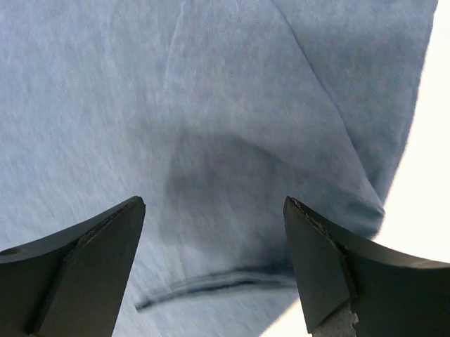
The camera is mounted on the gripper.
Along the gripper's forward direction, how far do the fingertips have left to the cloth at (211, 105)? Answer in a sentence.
Counting only the direction the gripper points, the cloth at (211, 105) is ahead of the jaw tips by 47 mm.
